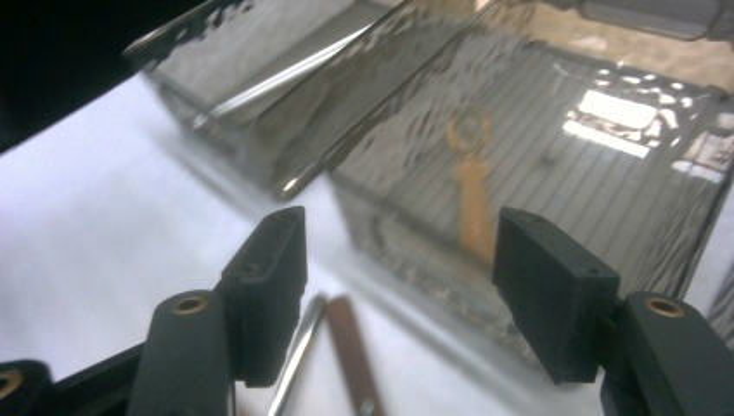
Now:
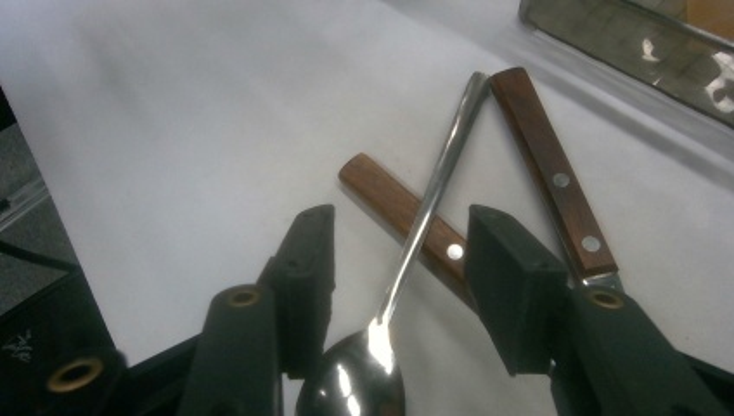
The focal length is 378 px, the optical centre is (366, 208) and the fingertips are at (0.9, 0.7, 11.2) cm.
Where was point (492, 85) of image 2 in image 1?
[327, 310]
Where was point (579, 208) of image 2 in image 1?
out of view
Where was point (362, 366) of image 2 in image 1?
out of view
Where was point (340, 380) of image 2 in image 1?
out of view
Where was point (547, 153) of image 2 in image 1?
[361, 383]
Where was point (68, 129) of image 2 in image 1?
out of view
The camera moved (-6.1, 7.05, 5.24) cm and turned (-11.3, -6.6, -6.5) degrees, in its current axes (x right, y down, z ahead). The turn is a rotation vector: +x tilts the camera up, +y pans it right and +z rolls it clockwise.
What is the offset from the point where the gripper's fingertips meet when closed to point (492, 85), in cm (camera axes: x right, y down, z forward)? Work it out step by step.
Match in image 1: (327, 310)
Lens distortion: small
Without the rotation = (327, 310) rotated by (11.3, 6.6, 6.5) degrees = (365, 230)
Shift in y = 230 − 85 = 145 px
Pixels from centre = 230 − 208 = 22 px
Depth = (focal length × move down − pixels from centre × move ahead) / shift = (378 × 7.05 − 22 × 5.24) / 145 = (2664.9 − 115.28) / 145 = 2549.62 / 145 = 17.6 cm
Right of the camera = (x − centre x) × depth / focal length = (492 − 366) × 17.6 / 378 = 5.9 cm
Down from the camera = (y − centre y) × depth / focal length = (85 − 208) × 17.6 / 378 = -5.7 cm
Offset = (right, down, depth) − fingertips = (5.9, -5.7, 17.6) − (0.9, 0.7, 11.2) = (5.0, -6.4, 6.4) cm
Between the fingers? no
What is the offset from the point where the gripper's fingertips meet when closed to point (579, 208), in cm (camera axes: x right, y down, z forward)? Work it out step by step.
Match in image 1: out of view, so can't triangulate
Depth ≈ 13.7 cm
Right of the camera = (x − centre x) × depth / focal length = (579 − 366) × 13.7 / 378 = 7.7 cm
Down from the camera = (y − centre y) × depth / focal length = (208 − 208) × 13.7 / 378 = 0.0 cm
Offset = (right, down, depth) − fingertips = (7.7, 0.0, 13.7) − (0.9, 0.7, 11.2) = (6.8, -0.7, 2.5) cm
Between the fingers? no
